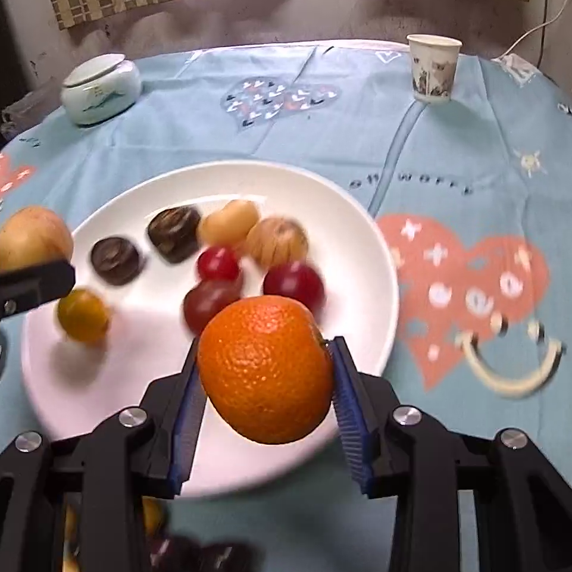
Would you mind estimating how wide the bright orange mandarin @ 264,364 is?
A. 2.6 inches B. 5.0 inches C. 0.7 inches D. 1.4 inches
D

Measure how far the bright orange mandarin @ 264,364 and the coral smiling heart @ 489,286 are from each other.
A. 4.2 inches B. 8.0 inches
B

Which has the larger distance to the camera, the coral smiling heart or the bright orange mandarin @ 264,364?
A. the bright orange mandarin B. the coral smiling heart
B

